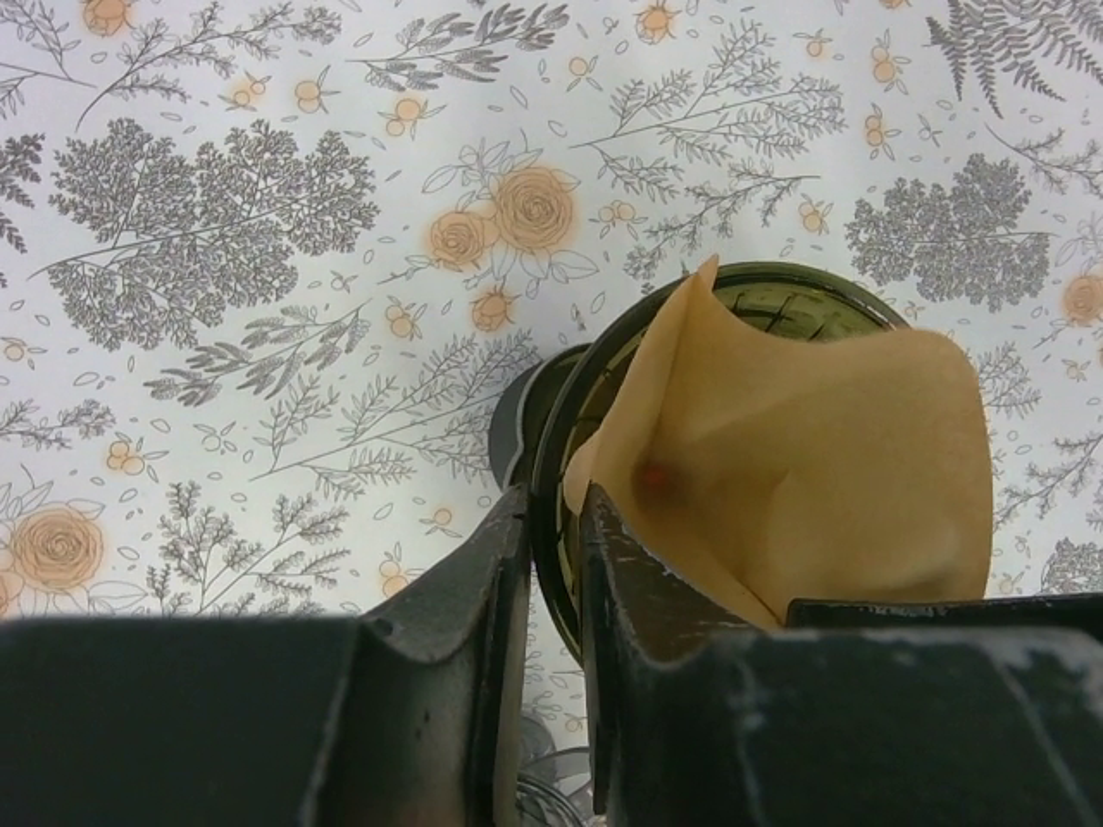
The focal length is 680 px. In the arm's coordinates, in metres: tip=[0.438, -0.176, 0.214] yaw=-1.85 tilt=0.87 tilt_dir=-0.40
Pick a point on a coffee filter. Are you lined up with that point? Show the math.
Coffee filter: at (810, 466)
Going straight down, the gripper lands at: (548, 500)
Error right in the image: about 0.065 m
Error up in the image: about 0.007 m
Image right, in the arm's axes = (cos(yaw), sin(yaw)) = (cos(-1.85), sin(-1.85)) = (-0.276, -0.961)
Image up, in the arm's axes = (-sin(yaw), cos(yaw)) = (0.961, -0.276)
Move = error right * image right + error up * image up = 0.065 * (-0.276, -0.961) + 0.007 * (0.961, -0.276) = (-0.011, -0.064) m
Target = tip + move = (0.438, -0.176) + (-0.011, -0.064) = (0.427, -0.240) m
Distance to move = sqrt((-0.011)^2 + (-0.064)^2) = 0.065 m
Lined up (within 0.02 m)? 0.065 >= 0.02, so no
